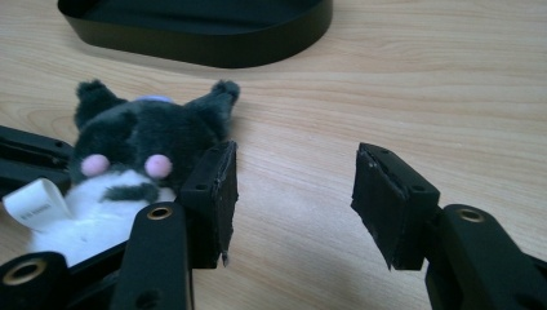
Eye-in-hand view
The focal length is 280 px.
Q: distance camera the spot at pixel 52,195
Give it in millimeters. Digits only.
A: 91
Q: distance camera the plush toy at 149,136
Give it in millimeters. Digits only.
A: 125
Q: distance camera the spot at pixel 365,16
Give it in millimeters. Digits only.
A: 249
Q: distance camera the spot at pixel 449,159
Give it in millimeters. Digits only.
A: 152
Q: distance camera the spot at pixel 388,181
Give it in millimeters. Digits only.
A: 81
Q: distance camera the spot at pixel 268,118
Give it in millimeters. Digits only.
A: 189
